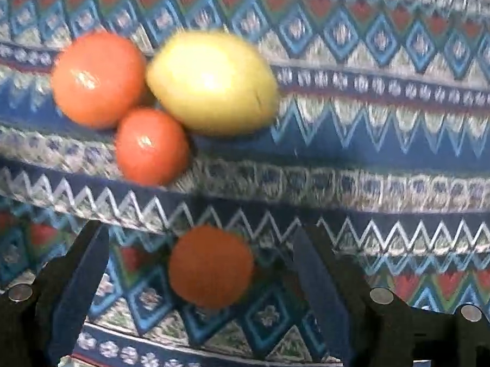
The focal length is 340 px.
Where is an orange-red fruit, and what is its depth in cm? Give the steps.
Position in the image: (151, 146)
Opposite edges: (152, 109), (152, 185)
Apparent size = 185 - 109 = 76 px
Physical size ≈ 4.6 cm
Distance = focal length * physical size / apparent size = 340 * 4.6 / 76 = 20.6 cm
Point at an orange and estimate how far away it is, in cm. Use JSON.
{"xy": [97, 77], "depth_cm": 19.8}
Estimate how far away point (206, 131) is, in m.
0.192
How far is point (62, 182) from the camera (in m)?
0.230
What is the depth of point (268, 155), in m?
0.221
